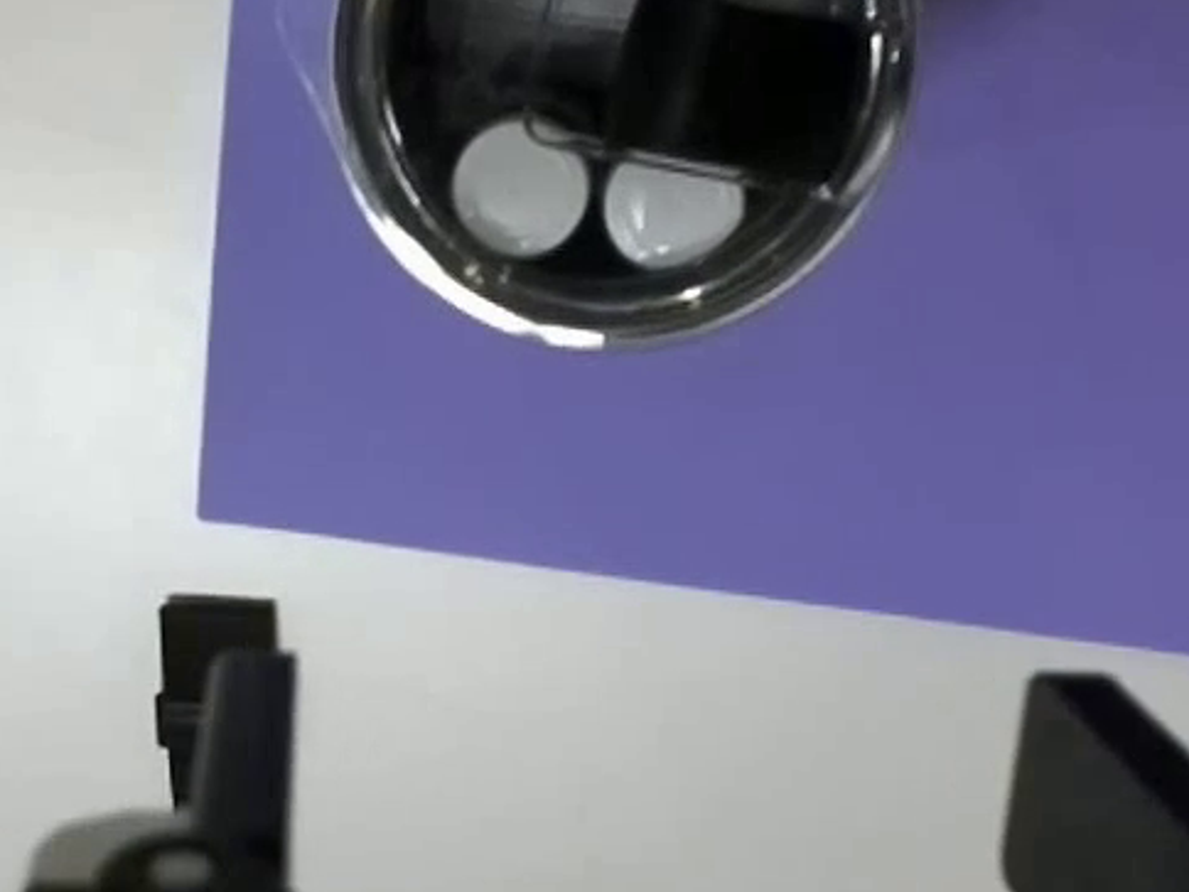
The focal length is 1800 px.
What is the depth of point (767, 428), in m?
0.379
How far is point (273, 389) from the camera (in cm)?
38.8
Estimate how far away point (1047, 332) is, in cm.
36.5
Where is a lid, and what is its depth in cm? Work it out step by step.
Location: (558, 65)
Opposite edges: (337, 34), (907, 34)
Size in pixels = 907 - 337 = 570 px
Physical size ~ 8.2 cm
Depth = focal length * physical size / size in pixels = 1800 * 8.2 / 570 = 25.9 cm
